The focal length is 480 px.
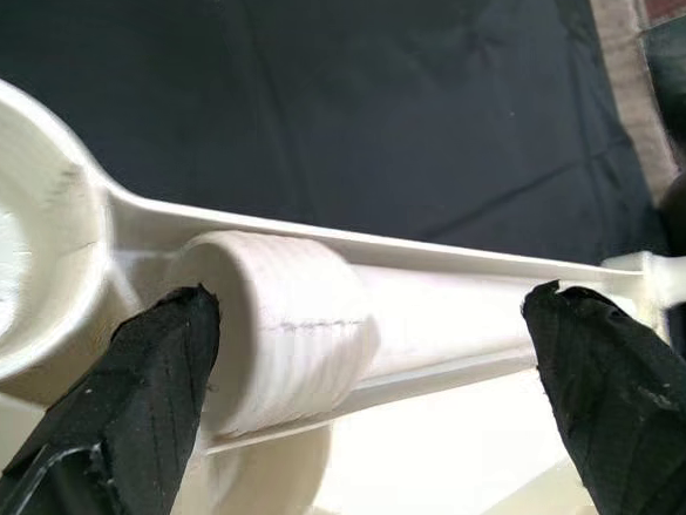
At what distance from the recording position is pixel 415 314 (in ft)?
0.490

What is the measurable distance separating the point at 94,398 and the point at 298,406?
0.178 feet

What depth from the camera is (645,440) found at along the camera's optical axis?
67 millimetres

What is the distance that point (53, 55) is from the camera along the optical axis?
133mm

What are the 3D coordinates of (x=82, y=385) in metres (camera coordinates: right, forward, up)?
(-0.037, 0.067, -0.018)

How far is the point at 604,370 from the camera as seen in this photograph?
7.6 centimetres

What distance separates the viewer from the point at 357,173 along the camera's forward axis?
0.222m

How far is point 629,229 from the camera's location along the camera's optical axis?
0.506 m

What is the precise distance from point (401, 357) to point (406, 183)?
0.125 metres

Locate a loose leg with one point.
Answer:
(298, 331)

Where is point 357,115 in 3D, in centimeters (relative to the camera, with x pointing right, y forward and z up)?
(0.7, 22.9, 6.9)

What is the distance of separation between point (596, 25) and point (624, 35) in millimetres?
304

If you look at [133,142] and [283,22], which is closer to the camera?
[133,142]

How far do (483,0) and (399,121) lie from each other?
169mm

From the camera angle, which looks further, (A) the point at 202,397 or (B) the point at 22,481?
(A) the point at 202,397

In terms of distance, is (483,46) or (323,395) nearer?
(323,395)

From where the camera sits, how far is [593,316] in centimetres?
8.4

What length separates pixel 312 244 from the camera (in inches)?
5.03
